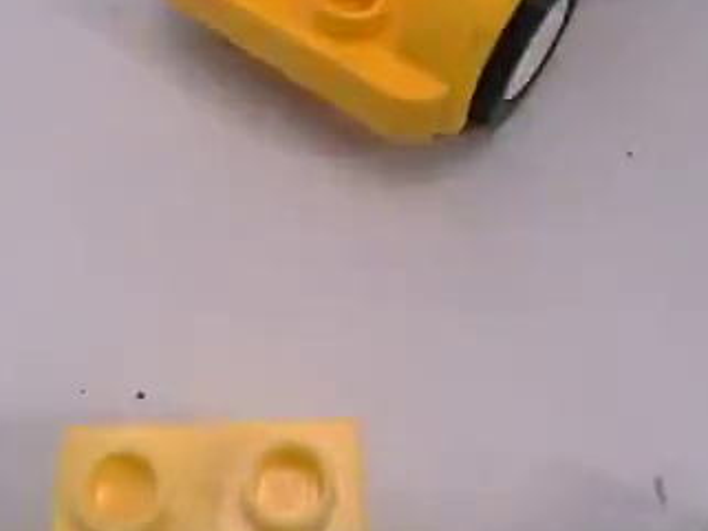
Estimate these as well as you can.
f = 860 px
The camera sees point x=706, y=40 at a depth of 6 in.
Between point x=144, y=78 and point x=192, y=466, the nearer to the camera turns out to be point x=192, y=466.
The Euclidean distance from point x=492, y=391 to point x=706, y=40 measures 3 in.
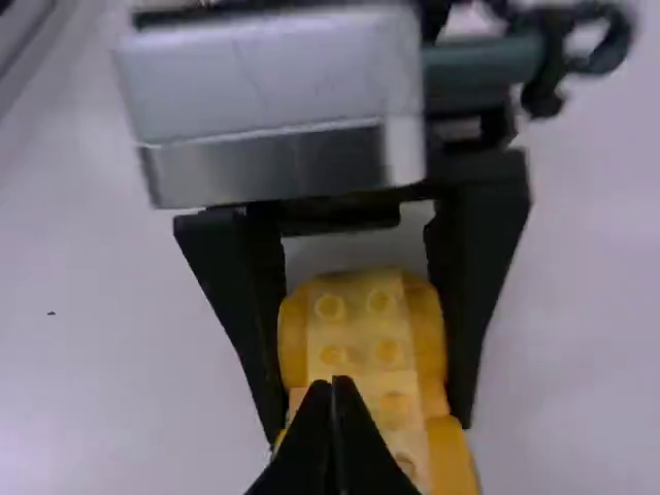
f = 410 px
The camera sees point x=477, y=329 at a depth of 5 in.
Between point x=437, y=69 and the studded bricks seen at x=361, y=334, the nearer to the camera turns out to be point x=437, y=69.
